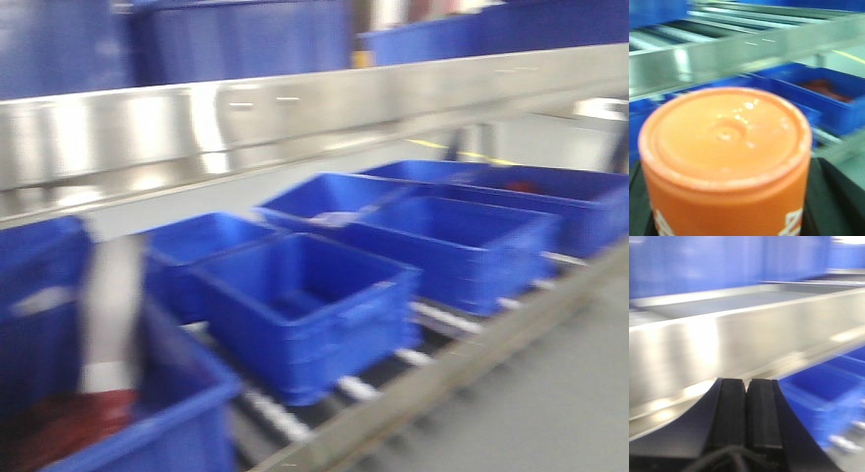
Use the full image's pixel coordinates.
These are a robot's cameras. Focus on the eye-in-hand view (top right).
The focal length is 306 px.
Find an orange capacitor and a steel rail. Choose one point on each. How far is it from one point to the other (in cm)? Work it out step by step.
Orange capacitor: at (725, 168), depth: about 7.2 cm
Steel rail: at (651, 71), depth: about 67.7 cm
Gap across the image: about 17.6 cm
Depth gap = 67.7 - 7.2 = 60.5 cm
Distance = sqrt(gap across the image^2 + depth gap^2) = sqrt(17.6^2 + 60.5^2) = 63.0 cm
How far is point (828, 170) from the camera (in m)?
0.10
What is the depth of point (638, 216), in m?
0.08
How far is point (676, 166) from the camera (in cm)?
7.3
